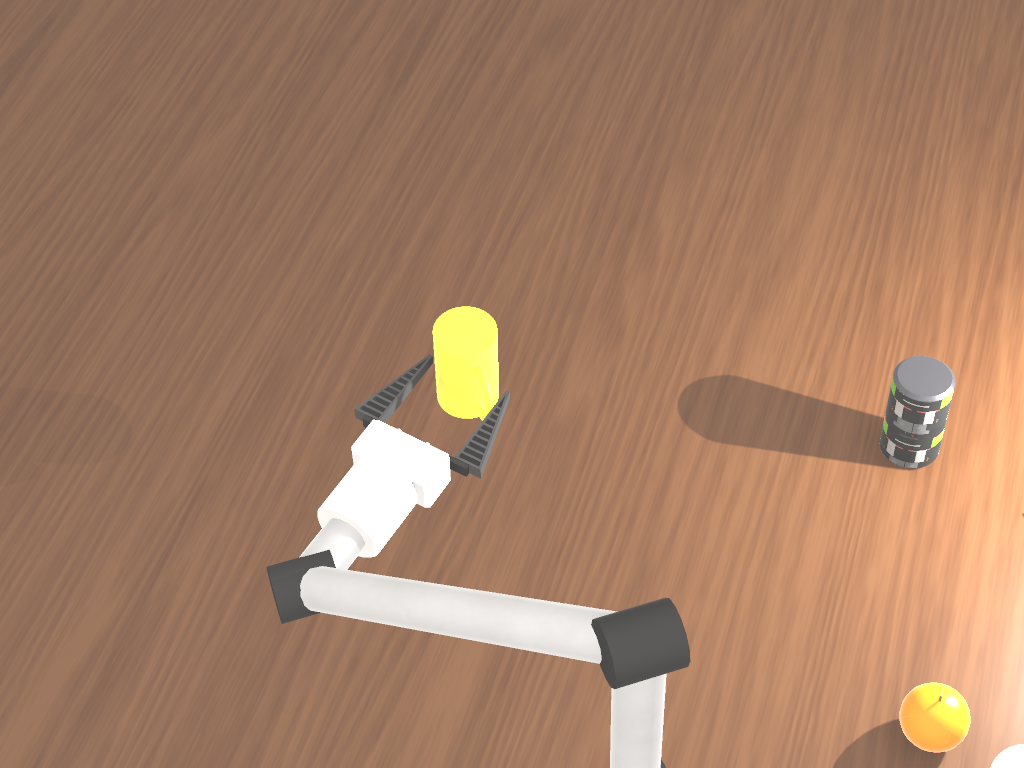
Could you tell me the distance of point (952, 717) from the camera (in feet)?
5.502

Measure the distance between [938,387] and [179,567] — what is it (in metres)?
0.838

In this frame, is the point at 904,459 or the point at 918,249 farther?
the point at 918,249

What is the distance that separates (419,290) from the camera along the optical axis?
7.079ft

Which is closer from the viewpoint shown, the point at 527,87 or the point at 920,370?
the point at 920,370

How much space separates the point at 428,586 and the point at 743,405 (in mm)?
602

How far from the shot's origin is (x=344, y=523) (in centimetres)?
170.1

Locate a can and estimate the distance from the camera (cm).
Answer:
(917, 411), 187.4 cm

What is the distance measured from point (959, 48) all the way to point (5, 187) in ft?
4.313

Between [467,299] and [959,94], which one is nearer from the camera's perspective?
[467,299]

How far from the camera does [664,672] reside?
1378 mm

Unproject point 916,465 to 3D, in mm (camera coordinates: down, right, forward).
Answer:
(90, 449, 1941)

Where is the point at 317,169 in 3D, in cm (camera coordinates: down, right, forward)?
(-28.3, -25.7, 231.1)

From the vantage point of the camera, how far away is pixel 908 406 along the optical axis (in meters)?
1.875

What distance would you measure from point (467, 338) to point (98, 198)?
718mm

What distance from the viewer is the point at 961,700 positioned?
169.2 cm

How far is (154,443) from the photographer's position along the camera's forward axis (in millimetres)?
2008

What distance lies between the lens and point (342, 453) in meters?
1.990
